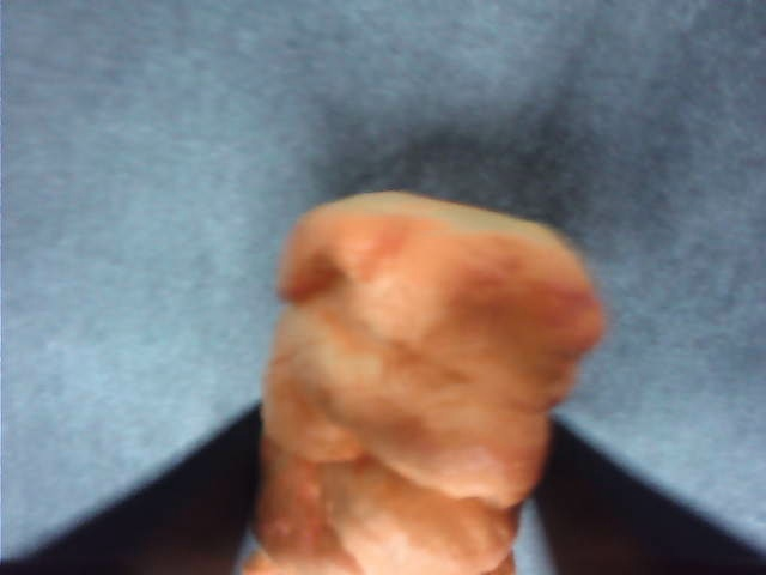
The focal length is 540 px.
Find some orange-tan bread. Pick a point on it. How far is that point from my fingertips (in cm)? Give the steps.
Where the fingertips would meet: pixel (397, 415), depth ≈ 12.3 cm
Orange-tan bread: pixel (439, 322), depth ≈ 7.7 cm
Forward = object depth − fingertip depth = 7.7 − 12.3 = -4.6 cm
Right of the fingertips ≈ 0.6 cm
Down from the fingertips ≈ -2.4 cm
Total distance = √(forward² + right² + down²) = √((-4.6)² + 0.6² + (-2.4)²) = 5.2 cm
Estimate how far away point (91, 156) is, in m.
0.124
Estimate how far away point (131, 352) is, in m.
0.140
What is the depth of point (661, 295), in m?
0.116
